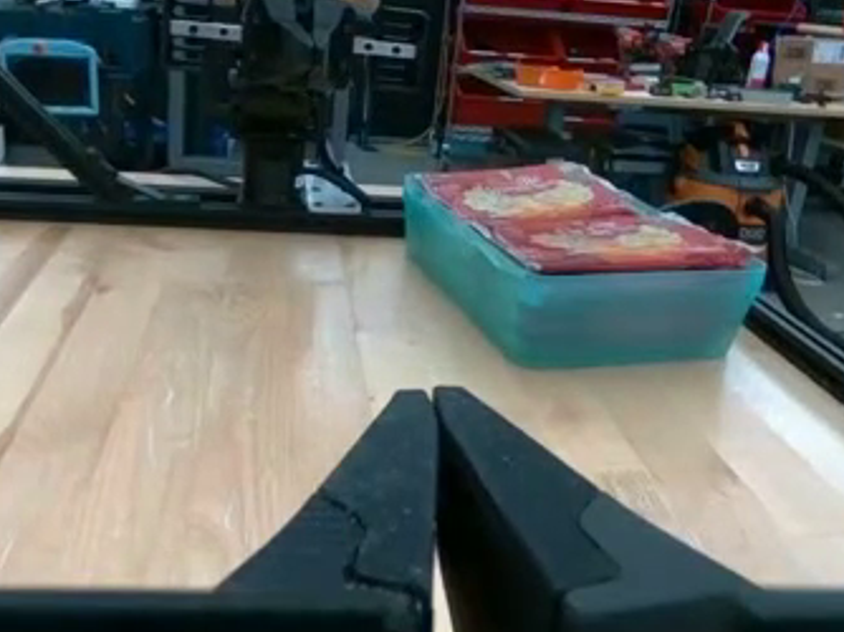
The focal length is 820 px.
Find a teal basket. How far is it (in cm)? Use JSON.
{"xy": [602, 317], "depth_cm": 51.9}
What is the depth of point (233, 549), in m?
0.347
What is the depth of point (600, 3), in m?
4.042
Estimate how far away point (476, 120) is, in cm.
378.1
